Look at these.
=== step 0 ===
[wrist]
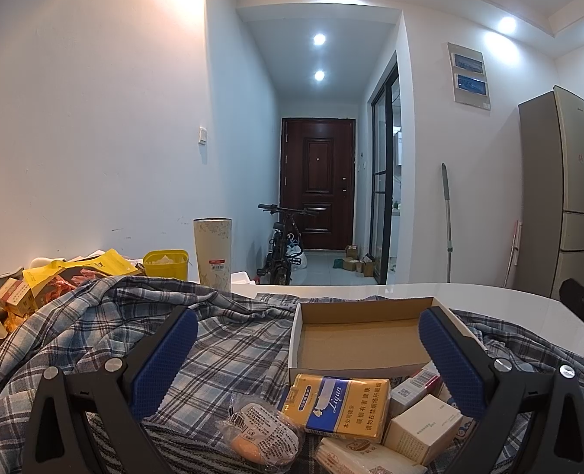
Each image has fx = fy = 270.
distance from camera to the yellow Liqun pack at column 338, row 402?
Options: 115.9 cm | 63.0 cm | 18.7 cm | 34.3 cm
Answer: 18.7 cm
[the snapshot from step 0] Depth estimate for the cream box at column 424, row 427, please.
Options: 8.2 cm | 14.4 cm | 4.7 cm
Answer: 14.4 cm
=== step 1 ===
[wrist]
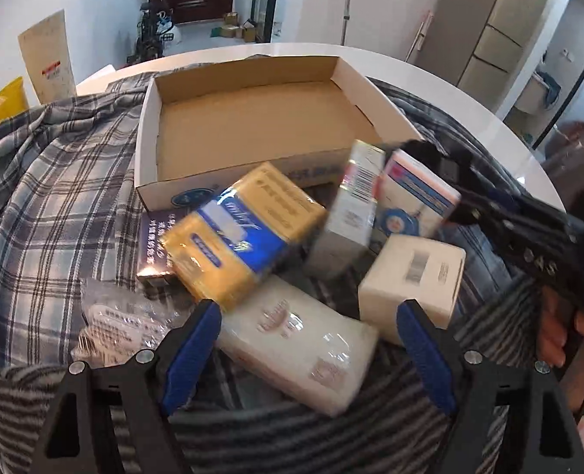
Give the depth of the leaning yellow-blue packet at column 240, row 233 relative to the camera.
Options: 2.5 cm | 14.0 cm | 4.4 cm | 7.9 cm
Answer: 14.0 cm
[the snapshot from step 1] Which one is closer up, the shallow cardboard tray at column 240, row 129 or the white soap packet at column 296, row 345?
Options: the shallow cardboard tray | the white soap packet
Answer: the white soap packet
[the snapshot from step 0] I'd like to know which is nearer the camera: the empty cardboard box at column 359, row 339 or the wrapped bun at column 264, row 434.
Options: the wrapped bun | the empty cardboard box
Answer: the wrapped bun
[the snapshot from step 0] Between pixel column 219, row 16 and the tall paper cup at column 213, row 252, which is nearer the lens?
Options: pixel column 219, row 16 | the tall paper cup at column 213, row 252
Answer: the tall paper cup at column 213, row 252
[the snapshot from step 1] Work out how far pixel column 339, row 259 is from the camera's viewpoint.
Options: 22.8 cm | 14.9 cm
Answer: 14.9 cm
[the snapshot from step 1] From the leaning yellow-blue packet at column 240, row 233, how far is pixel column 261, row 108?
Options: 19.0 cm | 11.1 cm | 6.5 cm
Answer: 19.0 cm
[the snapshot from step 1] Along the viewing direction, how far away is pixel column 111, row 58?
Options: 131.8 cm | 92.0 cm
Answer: 131.8 cm
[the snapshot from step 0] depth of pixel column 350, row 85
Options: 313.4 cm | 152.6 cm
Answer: 313.4 cm
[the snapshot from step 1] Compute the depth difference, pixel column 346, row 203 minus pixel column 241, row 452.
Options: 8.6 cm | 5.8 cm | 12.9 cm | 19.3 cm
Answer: 5.8 cm
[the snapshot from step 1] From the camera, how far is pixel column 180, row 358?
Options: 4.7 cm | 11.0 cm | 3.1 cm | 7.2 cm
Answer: 7.2 cm
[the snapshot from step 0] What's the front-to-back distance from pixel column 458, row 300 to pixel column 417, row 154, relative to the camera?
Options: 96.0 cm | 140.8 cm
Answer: 96.0 cm
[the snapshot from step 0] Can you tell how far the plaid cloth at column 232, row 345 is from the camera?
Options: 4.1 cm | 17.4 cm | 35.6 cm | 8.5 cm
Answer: 35.6 cm
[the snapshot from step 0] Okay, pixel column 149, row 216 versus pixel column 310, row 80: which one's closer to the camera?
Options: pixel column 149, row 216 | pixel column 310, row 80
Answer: pixel column 149, row 216
